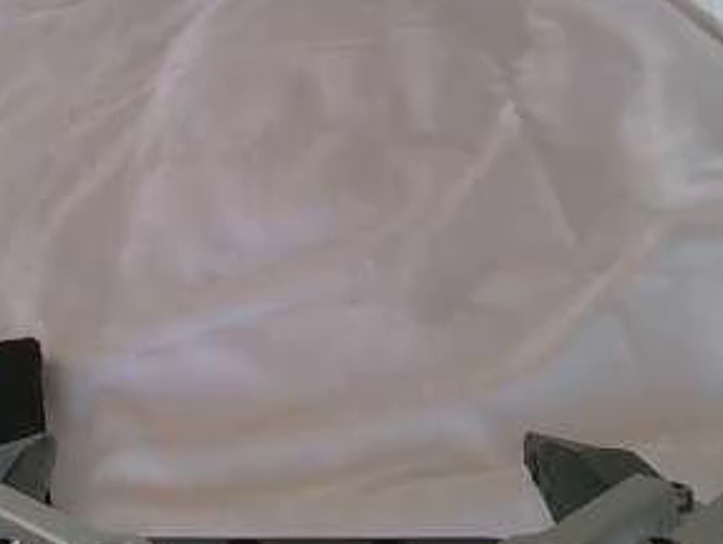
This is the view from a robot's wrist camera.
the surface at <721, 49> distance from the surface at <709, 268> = 26.3 centimeters.
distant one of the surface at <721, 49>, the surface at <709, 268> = The surface at <721, 49>.
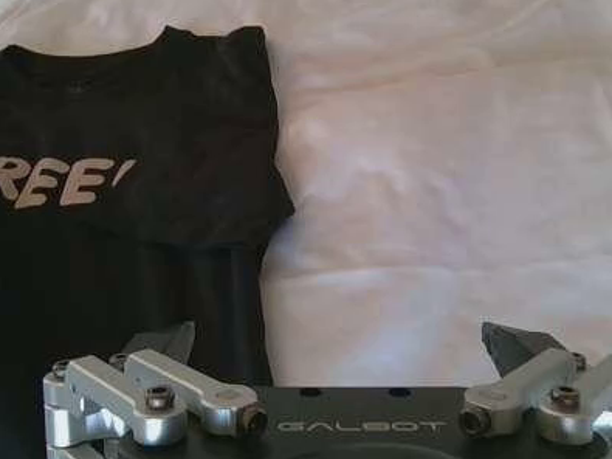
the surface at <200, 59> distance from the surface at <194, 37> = 4.8 centimeters.
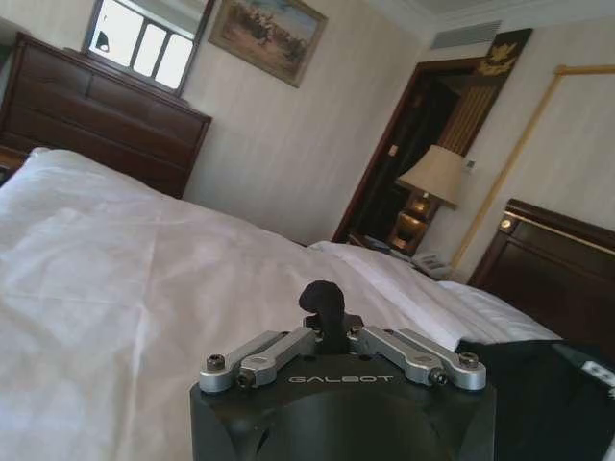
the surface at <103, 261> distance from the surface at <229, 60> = 275.2 centimeters.
